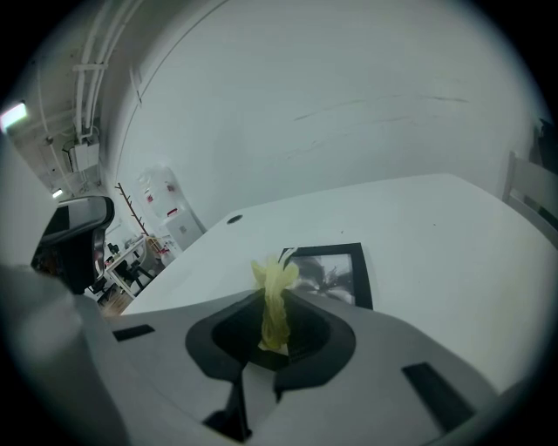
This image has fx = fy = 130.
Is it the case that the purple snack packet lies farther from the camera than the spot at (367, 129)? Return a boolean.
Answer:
I can't answer that: there isn't a purple snack packet in the photo.
